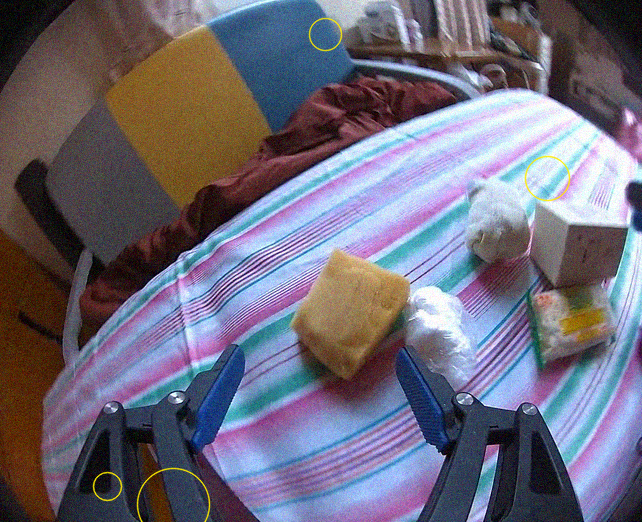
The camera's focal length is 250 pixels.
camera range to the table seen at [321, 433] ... 0.14 meters
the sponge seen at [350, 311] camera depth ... 0.15 meters
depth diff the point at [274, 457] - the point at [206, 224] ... -0.14 meters
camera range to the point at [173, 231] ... 0.29 meters
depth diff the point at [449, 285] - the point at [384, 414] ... 0.03 meters
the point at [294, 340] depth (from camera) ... 0.18 meters
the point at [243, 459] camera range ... 0.14 meters
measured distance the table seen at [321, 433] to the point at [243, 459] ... 0.07 meters
